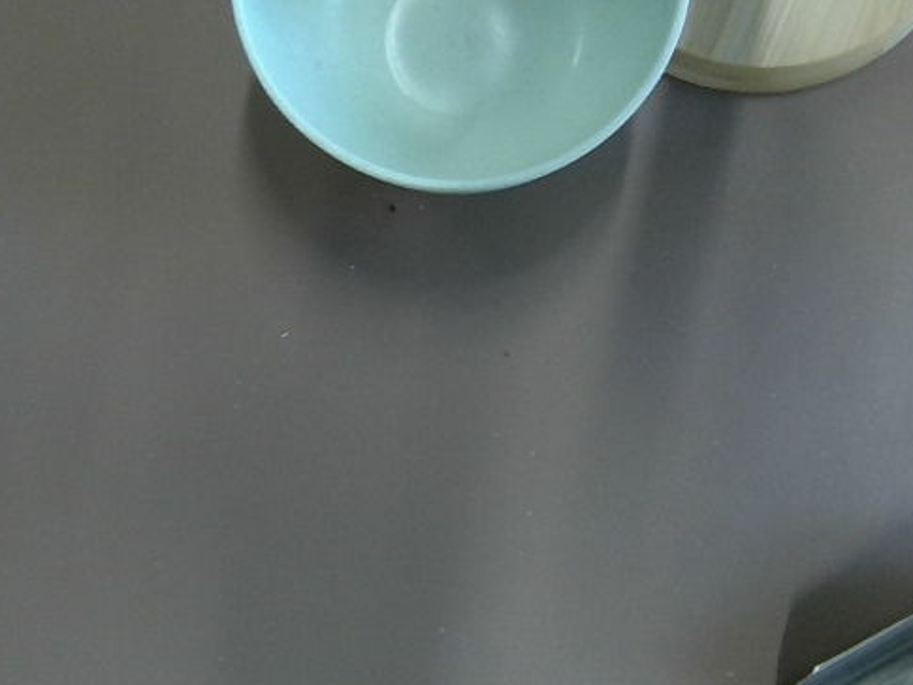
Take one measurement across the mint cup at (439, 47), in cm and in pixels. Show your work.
Real size ≈ 12.4 cm
Edge pixels: (245, 47), (674, 47)
Size in pixels = 674 − 245 = 429 px
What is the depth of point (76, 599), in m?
0.302
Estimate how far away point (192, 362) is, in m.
0.305
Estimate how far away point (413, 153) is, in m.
0.283
